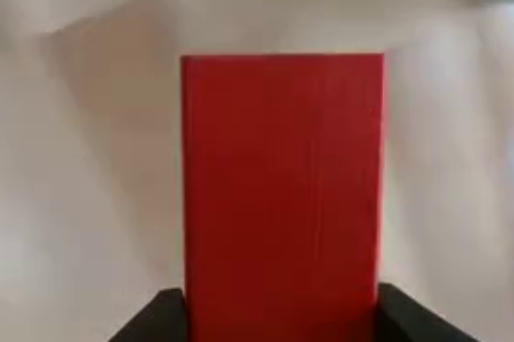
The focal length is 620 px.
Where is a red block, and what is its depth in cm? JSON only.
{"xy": [282, 236], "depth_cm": 9.2}
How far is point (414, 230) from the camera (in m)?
0.229
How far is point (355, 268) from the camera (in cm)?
9.3
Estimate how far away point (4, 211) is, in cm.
18.0
